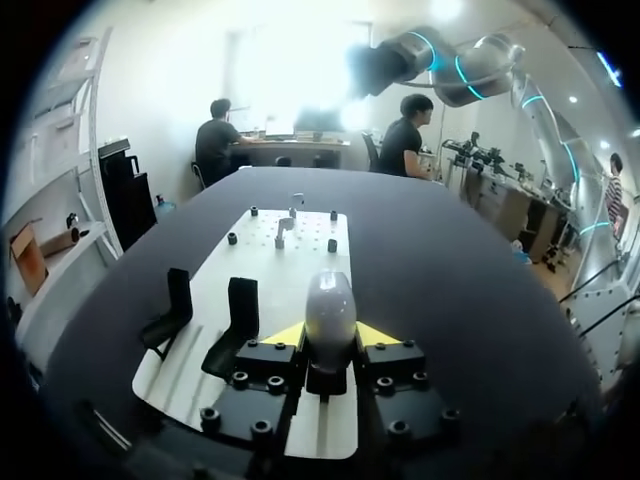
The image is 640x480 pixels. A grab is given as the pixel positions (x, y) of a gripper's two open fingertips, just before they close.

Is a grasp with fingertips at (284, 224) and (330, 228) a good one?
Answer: No

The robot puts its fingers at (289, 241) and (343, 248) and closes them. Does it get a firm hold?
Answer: No

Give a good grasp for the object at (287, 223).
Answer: [[268, 243], [300, 238]]

